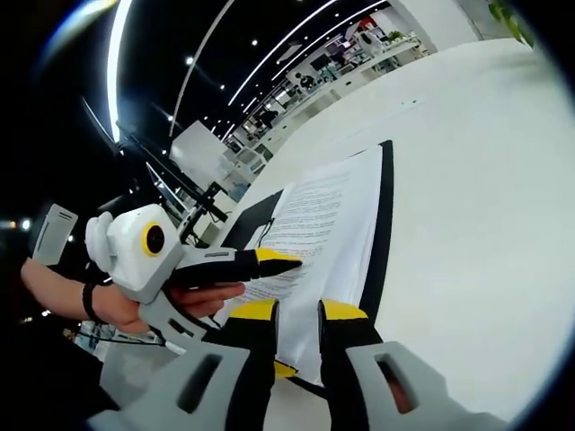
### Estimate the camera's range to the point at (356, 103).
0.55 m

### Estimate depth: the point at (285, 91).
4.83 m

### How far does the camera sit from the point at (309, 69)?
4.38 m

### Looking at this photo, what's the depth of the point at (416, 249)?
0.13 m

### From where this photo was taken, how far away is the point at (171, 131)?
3.61 m

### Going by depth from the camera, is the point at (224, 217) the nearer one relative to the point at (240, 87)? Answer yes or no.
yes

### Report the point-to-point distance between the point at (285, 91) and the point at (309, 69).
1.04 m

